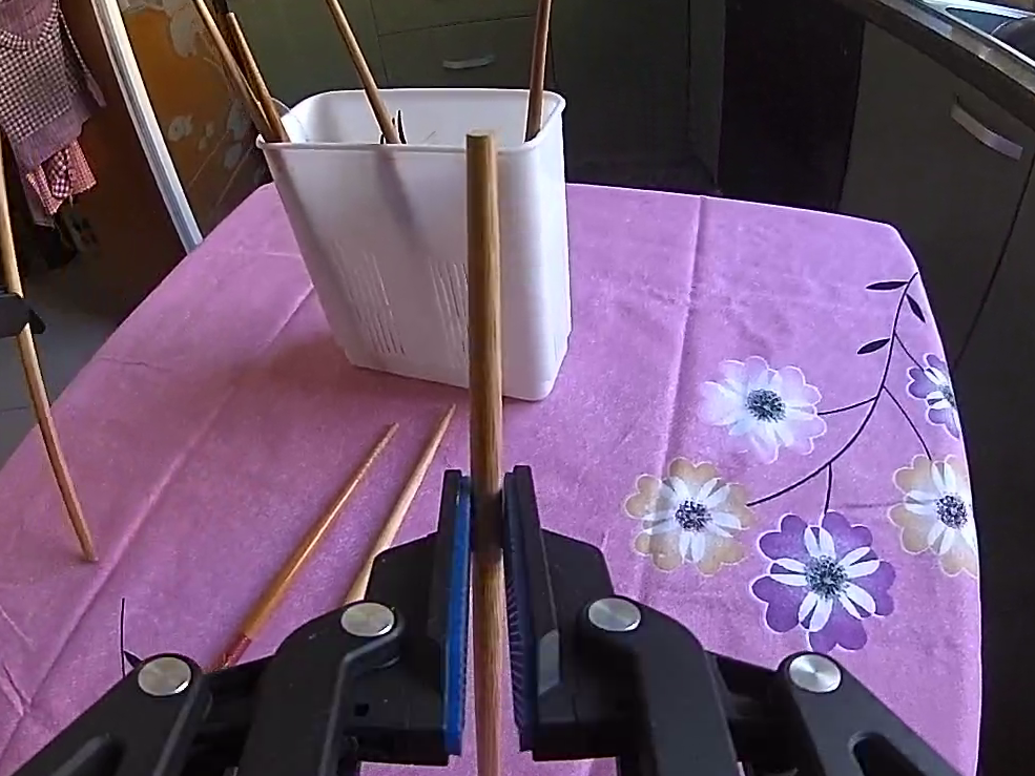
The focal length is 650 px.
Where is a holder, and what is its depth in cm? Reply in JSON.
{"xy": [425, 245], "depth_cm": 29.9}
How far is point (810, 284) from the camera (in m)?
0.398
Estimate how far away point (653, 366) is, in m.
0.365
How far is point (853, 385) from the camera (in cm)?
33.0
